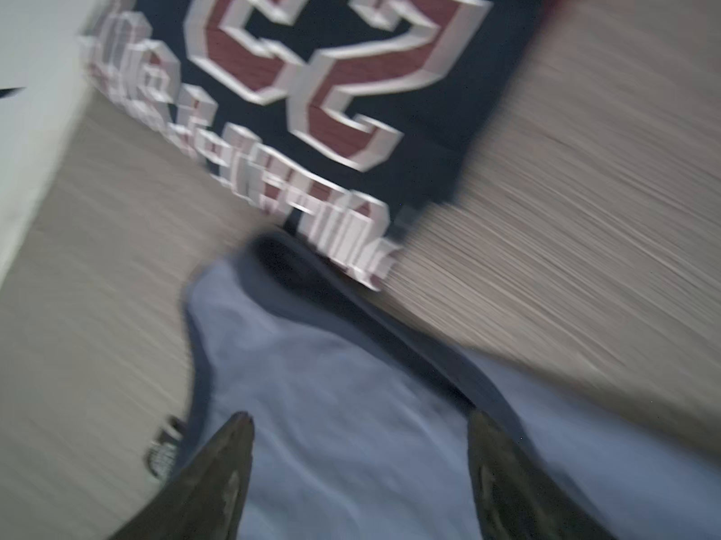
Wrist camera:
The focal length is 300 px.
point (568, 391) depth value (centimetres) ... 20.1
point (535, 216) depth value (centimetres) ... 19.6
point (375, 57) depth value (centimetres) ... 15.3
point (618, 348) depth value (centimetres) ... 19.7
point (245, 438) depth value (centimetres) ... 9.1
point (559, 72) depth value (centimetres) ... 18.9
